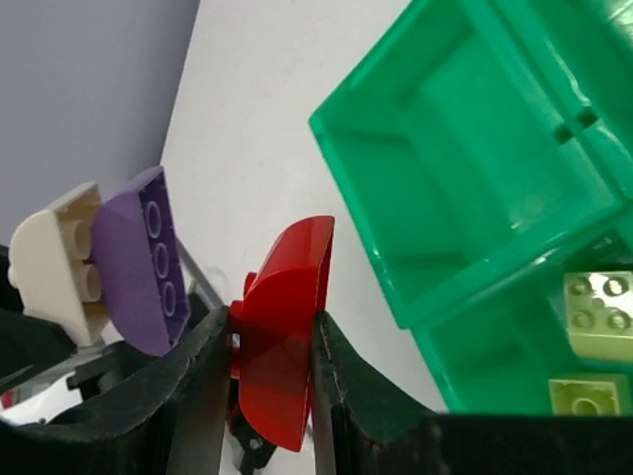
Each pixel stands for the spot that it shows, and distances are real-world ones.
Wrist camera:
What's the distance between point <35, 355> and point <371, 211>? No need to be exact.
7in
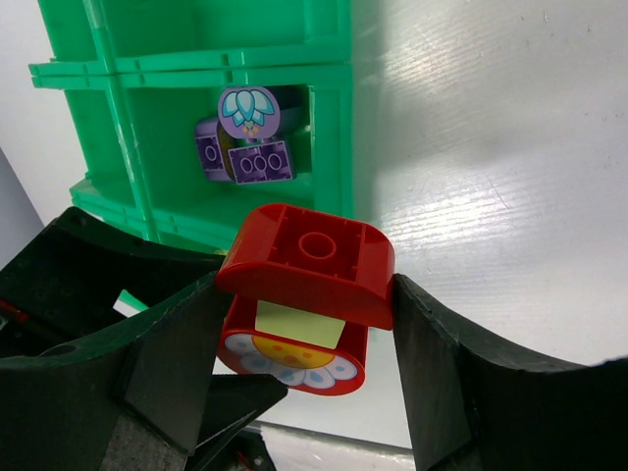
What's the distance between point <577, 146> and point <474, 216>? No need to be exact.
3in
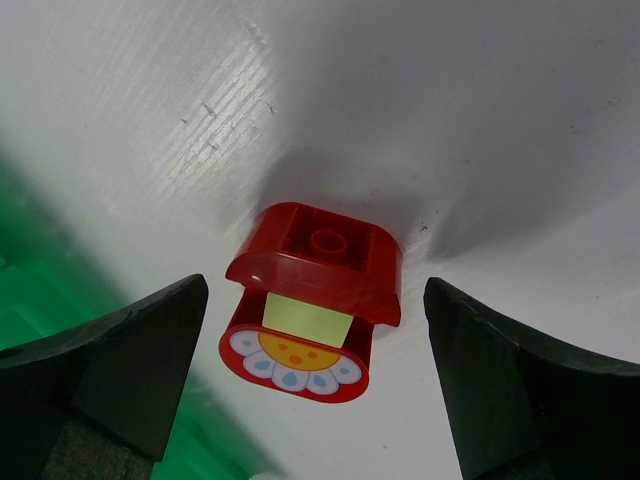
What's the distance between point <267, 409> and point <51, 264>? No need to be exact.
6in
